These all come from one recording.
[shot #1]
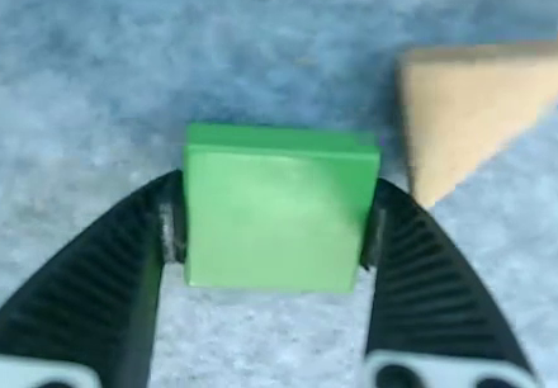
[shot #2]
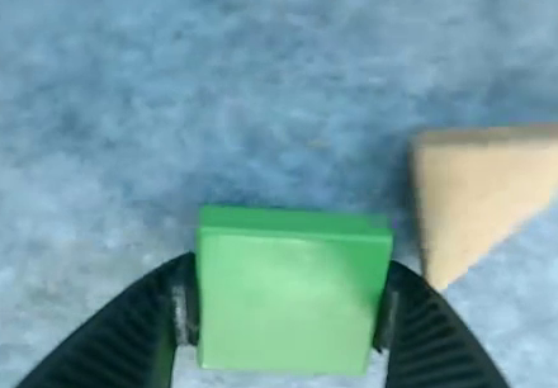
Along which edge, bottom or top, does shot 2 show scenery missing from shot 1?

top

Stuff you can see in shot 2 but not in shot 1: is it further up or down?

up

